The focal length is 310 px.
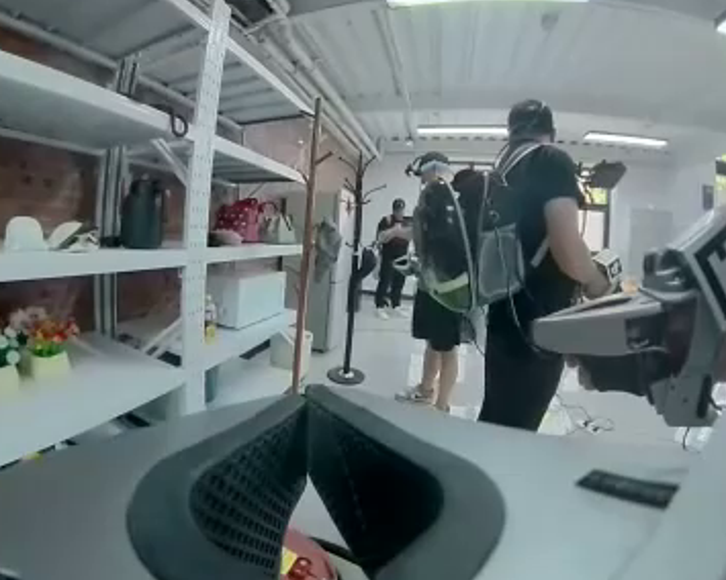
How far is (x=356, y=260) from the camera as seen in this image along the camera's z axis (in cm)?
229.1

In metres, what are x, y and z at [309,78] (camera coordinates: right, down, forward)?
(-0.415, -1.881, 2.338)

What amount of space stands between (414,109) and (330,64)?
1.167 m

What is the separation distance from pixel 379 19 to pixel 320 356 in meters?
2.888

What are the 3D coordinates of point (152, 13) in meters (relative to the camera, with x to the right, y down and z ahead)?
(-0.670, -0.924, 0.629)

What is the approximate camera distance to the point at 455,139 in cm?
497.5

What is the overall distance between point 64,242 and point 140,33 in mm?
878

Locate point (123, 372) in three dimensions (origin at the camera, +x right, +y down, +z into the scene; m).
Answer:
(-0.774, 0.304, 0.835)

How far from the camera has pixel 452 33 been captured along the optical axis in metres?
2.109

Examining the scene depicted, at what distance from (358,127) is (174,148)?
3004 millimetres

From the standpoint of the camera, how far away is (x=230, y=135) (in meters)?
1.810

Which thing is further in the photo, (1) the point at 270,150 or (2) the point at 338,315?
(2) the point at 338,315

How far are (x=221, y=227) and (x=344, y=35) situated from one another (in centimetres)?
209.8

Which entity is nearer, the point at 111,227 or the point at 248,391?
the point at 111,227

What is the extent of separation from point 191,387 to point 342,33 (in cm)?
281.8

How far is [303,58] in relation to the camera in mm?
1908

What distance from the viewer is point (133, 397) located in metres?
0.747

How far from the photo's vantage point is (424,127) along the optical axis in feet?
11.743

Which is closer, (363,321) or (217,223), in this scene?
(217,223)

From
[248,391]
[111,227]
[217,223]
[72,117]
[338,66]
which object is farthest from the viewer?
[338,66]

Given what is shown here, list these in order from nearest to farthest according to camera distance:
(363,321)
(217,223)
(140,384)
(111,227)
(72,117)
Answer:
(72,117)
(140,384)
(111,227)
(217,223)
(363,321)

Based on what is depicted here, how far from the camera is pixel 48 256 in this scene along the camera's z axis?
452 millimetres

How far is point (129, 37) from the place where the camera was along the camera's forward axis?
28.64 inches
